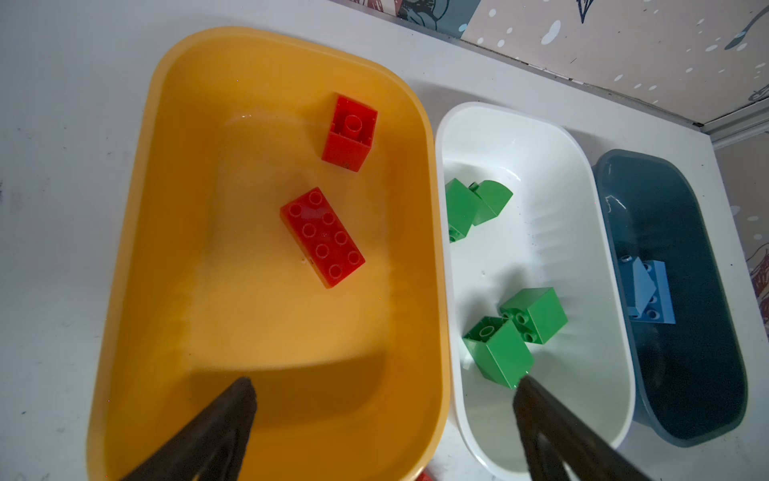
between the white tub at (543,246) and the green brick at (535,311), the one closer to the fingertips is the green brick.
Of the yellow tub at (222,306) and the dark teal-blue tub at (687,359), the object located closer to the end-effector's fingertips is the yellow tub.
